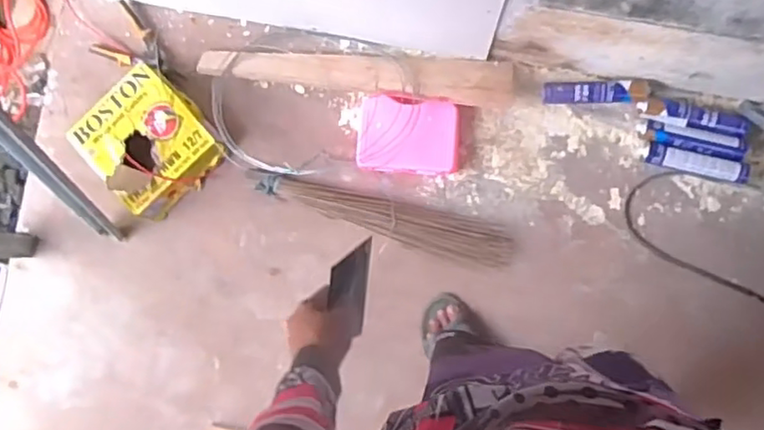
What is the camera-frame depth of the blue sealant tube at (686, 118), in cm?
132.4
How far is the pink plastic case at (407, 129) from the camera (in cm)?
134.5
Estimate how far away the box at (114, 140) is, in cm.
138.8
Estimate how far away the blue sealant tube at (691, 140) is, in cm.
132.2
